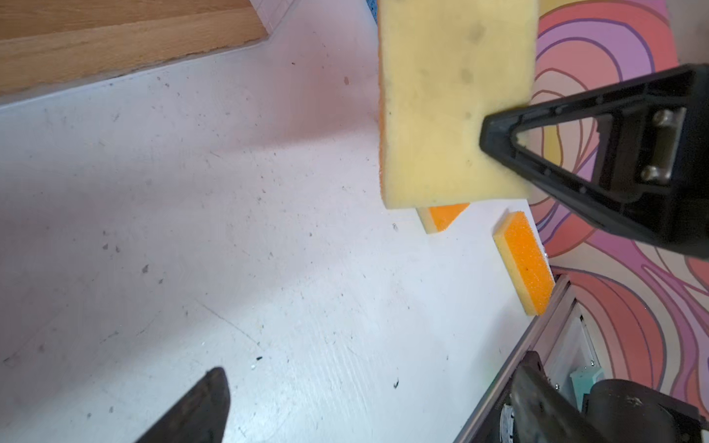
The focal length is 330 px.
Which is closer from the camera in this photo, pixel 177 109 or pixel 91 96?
pixel 91 96

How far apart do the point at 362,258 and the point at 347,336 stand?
58 mm

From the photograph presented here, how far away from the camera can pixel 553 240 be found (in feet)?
1.841

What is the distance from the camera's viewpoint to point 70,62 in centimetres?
16.5

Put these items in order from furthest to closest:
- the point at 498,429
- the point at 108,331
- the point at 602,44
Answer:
1. the point at 602,44
2. the point at 498,429
3. the point at 108,331

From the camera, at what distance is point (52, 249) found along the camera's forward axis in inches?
6.31

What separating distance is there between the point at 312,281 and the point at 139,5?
0.625 feet

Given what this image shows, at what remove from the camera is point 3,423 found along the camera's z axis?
0.143 metres

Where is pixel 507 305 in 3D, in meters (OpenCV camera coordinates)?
(0.193, 0.097, 0.412)

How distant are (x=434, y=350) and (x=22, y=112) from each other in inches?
12.56

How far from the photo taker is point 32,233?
157mm

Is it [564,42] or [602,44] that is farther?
[564,42]

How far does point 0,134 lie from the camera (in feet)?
0.511

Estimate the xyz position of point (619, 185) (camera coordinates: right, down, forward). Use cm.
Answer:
(11.4, -1.5, 13.5)

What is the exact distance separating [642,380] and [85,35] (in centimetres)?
77.0

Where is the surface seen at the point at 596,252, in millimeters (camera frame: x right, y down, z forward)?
(394, 46, 519)

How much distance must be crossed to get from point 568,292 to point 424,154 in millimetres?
533

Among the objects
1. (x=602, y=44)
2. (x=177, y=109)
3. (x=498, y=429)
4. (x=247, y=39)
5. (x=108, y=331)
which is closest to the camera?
(x=108, y=331)

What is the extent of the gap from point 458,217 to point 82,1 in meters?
0.351

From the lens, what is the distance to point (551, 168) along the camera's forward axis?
139 millimetres

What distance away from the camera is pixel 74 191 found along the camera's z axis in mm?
169

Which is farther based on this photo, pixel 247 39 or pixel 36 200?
pixel 247 39

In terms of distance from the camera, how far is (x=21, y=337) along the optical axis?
150 millimetres
